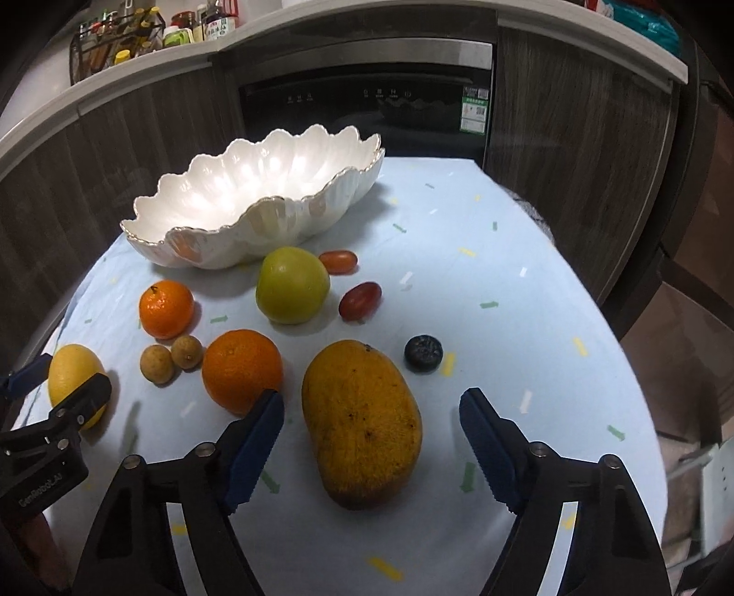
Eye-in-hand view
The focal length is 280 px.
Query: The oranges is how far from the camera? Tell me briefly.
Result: Depth: 0.160 metres.
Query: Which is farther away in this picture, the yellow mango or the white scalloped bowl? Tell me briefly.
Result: That's the white scalloped bowl.
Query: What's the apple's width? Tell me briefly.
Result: It measures about 0.045 metres.
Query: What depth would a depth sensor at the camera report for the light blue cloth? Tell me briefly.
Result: Somewhere near 0.169 metres.
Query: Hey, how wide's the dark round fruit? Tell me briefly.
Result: Around 0.021 metres across.
